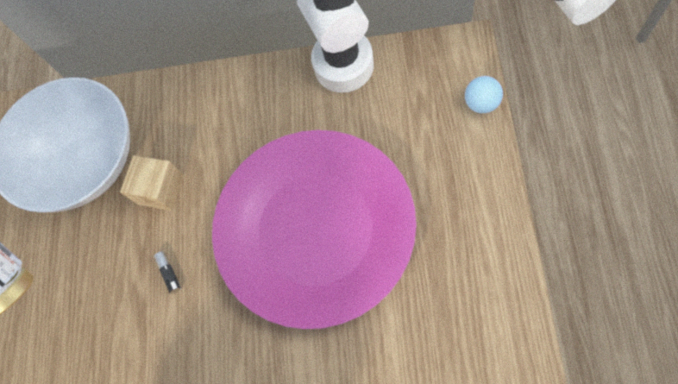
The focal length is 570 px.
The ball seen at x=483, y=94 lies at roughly 65.0 centimetres from the camera.
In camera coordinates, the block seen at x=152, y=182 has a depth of 65.8 centimetres.
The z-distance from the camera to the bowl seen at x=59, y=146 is 74.0 centimetres.
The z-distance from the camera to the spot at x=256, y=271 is 64.5 centimetres.
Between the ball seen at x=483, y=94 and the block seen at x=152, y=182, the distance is 39.3 centimetres.
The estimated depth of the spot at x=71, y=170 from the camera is 72.7 centimetres.
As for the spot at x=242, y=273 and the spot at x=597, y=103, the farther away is the spot at x=597, y=103.
